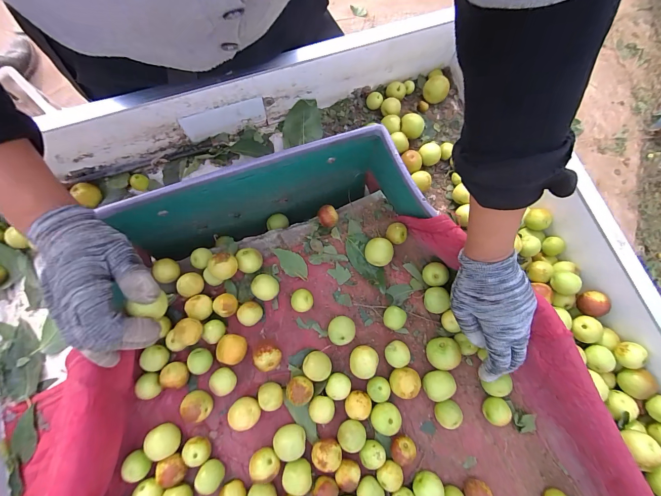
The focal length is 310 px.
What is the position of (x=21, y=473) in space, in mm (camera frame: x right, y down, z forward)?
(-366, 268, 363)

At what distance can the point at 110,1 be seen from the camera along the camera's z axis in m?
0.165

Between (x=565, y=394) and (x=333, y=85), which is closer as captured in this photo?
(x=565, y=394)

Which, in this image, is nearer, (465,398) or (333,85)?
(465,398)

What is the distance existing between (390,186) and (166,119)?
1.046 feet

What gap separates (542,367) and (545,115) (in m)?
0.285

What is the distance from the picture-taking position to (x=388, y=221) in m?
0.453

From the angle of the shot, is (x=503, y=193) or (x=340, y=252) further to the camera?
(x=340, y=252)

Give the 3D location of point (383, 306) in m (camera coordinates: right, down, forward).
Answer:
(0.073, 0.080, 0.422)

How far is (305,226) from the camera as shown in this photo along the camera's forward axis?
1.501 ft

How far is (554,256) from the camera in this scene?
1.386 ft

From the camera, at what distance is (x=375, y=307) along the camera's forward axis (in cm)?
42.2

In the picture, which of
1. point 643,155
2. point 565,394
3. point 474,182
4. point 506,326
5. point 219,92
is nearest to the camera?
point 474,182

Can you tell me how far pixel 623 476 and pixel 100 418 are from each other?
1.753 ft

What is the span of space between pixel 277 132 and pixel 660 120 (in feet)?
5.529

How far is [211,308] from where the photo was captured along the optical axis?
0.398 metres

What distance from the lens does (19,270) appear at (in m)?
0.421

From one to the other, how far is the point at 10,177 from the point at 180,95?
201 millimetres

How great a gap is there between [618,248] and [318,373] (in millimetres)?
379

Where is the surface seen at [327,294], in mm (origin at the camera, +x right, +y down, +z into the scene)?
(-4, 65, 427)

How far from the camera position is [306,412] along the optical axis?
38.9cm

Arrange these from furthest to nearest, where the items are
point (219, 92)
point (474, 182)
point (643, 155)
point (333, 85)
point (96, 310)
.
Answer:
point (643, 155)
point (333, 85)
point (219, 92)
point (474, 182)
point (96, 310)

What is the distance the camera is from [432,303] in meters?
0.403
